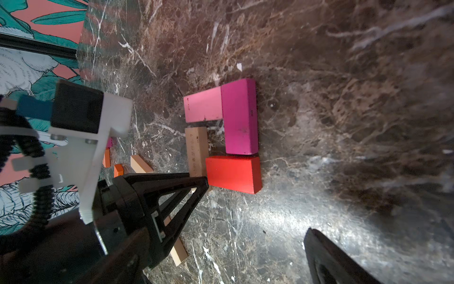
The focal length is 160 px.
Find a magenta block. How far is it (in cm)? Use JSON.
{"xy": [238, 91], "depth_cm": 13.6}
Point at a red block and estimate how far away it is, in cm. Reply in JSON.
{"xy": [234, 173], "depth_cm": 15.2}
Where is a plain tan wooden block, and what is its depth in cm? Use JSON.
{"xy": [139, 166], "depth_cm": 31.2}
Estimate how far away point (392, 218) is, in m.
0.10
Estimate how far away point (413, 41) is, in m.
0.08
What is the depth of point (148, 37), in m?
0.25
